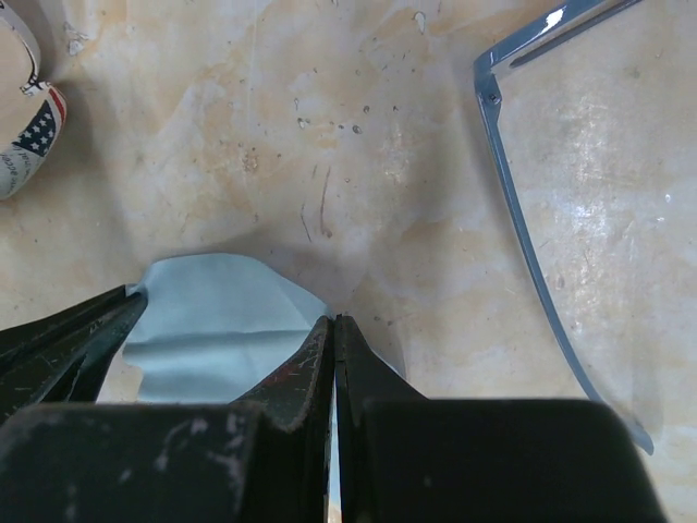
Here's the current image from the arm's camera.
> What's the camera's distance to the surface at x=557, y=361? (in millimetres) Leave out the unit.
159
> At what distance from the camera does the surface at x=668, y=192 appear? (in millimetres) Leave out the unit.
132
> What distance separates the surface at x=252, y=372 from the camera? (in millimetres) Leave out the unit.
199
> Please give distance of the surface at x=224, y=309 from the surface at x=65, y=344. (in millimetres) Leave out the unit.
61
